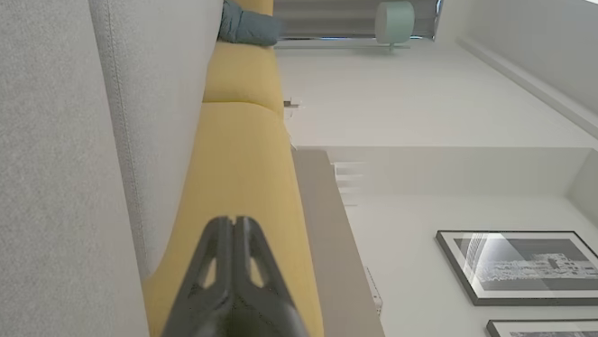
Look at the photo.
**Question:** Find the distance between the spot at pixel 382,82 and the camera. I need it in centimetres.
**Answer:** 300 cm.

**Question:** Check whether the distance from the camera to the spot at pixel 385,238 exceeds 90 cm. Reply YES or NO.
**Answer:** YES.

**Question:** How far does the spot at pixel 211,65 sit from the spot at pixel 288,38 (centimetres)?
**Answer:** 192 cm.

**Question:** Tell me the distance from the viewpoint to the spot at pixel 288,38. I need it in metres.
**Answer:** 3.84 m.

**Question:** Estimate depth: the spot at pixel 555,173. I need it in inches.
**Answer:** 94 in.

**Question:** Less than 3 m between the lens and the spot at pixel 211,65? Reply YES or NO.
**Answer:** YES.

